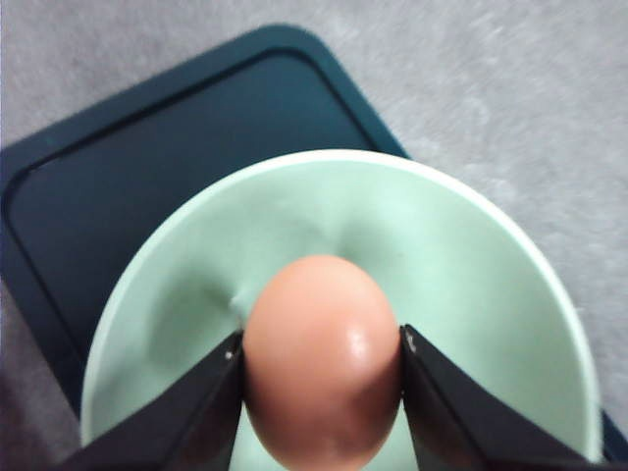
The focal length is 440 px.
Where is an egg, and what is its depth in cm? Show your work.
Pixel: (321, 342)
Edge pixels: (244, 363), (400, 363)
Apparent size = 400 − 244 = 156 px
Physical size ≈ 3.8 cm
Depth = focal length × physical size ÷ apparent size = 440 × 3.8 ÷ 156 = 10.7 cm
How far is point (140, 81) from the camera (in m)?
0.20
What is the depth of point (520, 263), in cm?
13.7
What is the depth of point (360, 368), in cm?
10.3
